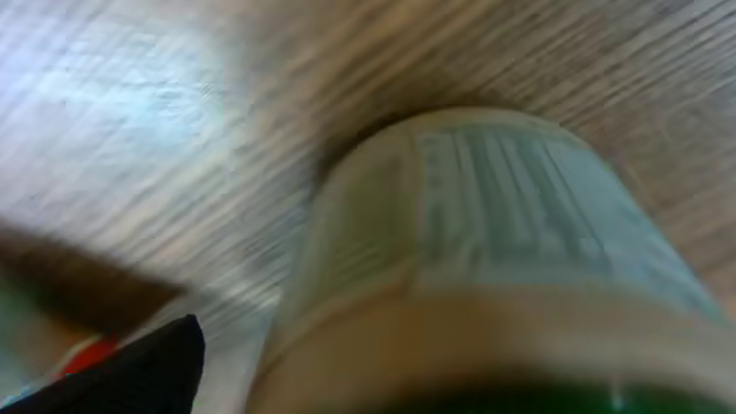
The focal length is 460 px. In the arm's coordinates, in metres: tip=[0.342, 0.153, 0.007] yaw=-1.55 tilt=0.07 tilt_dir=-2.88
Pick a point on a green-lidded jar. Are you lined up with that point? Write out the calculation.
Green-lidded jar: pixel (501, 305)
Where the gripper would land: (419, 288)
Gap right in the picture ~ 0.010 m
Gap up in the picture ~ 0.036 m (measured parallel to the ground, though from here the point appears below the landing spot)
Picture right, in the arm's axes = (cos(yaw), sin(yaw)) = (cos(-1.55), sin(-1.55)) = (0.021, -1.000)
Picture up, in the arm's axes = (-sin(yaw), cos(yaw)) = (1.000, 0.021)
Move = gap right * picture right + gap up * picture up = 0.010 * (0.021, -1.000) + 0.036 * (1.000, 0.021) = (0.036, -0.009) m
Goal = tip + move = (0.342, 0.153) + (0.036, -0.009) = (0.378, 0.144) m
Length of the move = sqrt(0.036**2 + (-0.009)**2) = 0.037 m
Lined up (within 0.02 m)? 0.037 >= 0.02, so no
